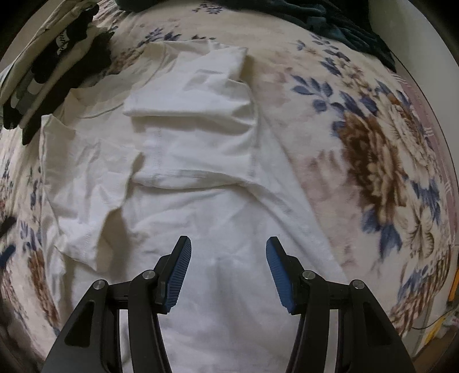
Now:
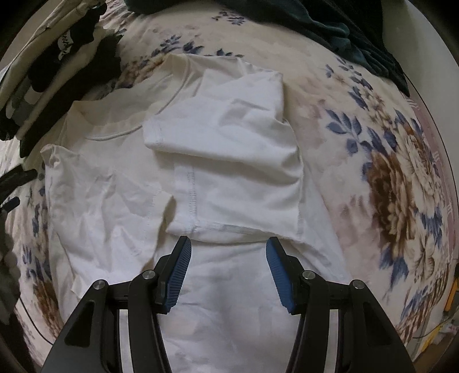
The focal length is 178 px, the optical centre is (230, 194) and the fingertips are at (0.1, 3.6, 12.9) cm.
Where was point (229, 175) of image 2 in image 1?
[189, 129]
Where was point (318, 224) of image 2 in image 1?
[276, 169]
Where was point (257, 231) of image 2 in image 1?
[209, 174]
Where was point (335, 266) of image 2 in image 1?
[300, 216]
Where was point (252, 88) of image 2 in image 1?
[214, 60]
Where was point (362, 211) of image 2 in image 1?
[333, 166]
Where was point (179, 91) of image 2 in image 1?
[156, 71]
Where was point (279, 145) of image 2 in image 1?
[232, 100]
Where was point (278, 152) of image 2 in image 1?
[230, 104]
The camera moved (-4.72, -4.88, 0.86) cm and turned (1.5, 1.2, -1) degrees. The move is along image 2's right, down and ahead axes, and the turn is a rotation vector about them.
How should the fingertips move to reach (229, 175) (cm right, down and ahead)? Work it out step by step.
In image 1: (189, 129)
Lens distortion: too large to triangulate
Depth by eye ≈ 17.7 cm
Right of the camera = (x − centre x) × depth / focal length = (229 − 230) × 17.7 / 178 = -0.1 cm
Down from the camera = (y − centre y) × depth / focal length = (175 − 194) × 17.7 / 178 = -1.9 cm
From the fingertips = (right, down, depth) − fingertips = (-0.1, -1.9, 17.7) − (0.1, 3.6, 12.9) = (-0.2, -5.5, 4.8) cm
Between the fingers? no
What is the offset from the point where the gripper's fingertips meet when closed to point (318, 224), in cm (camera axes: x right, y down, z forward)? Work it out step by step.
In image 1: (276, 169)
Lens distortion: too large to triangulate
Depth by eye ≈ 16.2 cm
Right of the camera ≈ 8.9 cm
Down from the camera ≈ 3.0 cm
From the fingertips = (right, down, depth) − fingertips = (8.9, 3.0, 16.2) − (0.1, 3.6, 12.9) = (8.8, -0.6, 3.3) cm
Between the fingers? no
